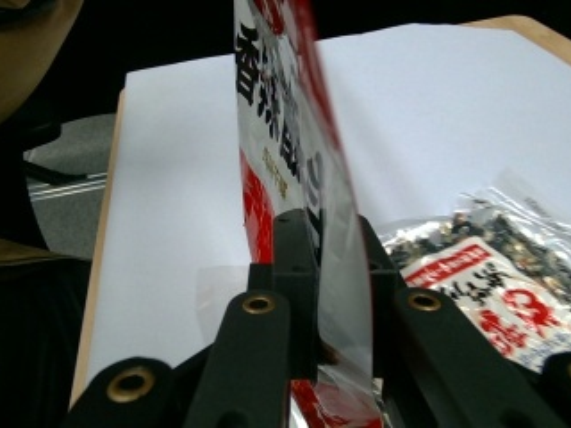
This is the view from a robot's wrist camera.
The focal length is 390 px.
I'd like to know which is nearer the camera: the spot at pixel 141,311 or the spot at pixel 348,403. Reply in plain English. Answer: In the comparison between the spot at pixel 141,311 and the spot at pixel 348,403, the closer to the camera is the spot at pixel 348,403.
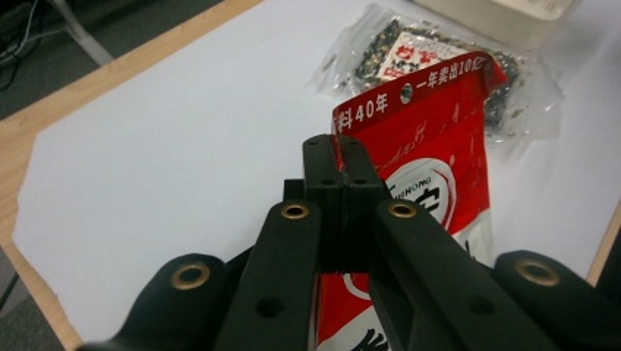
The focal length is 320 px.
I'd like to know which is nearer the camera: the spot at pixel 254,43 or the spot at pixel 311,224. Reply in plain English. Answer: In the comparison between the spot at pixel 254,43 and the spot at pixel 311,224, the closer to the camera is the spot at pixel 311,224.
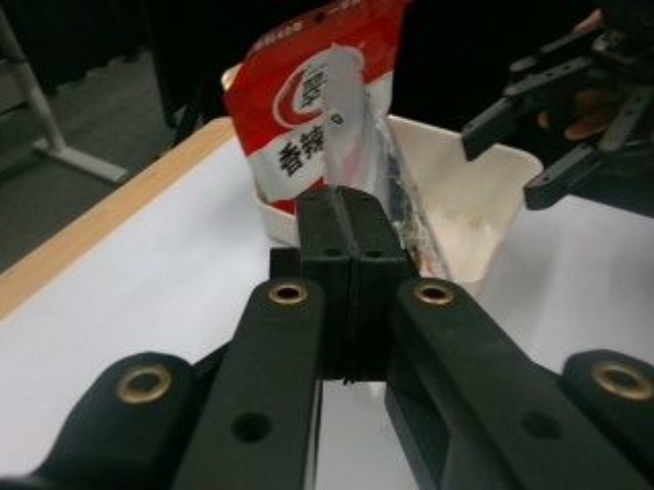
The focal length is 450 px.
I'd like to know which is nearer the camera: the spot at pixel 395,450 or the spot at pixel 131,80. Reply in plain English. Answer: In the comparison between the spot at pixel 395,450 and the spot at pixel 131,80, the closer to the camera is the spot at pixel 395,450.
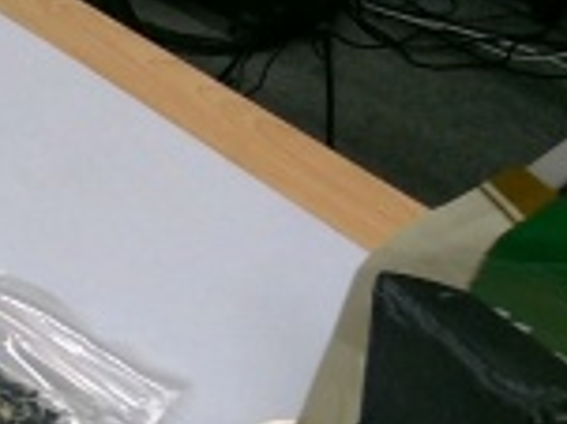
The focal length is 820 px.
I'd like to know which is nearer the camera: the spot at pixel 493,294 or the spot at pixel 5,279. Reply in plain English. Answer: In the comparison between the spot at pixel 493,294 and the spot at pixel 5,279, the closer to the camera is the spot at pixel 493,294.
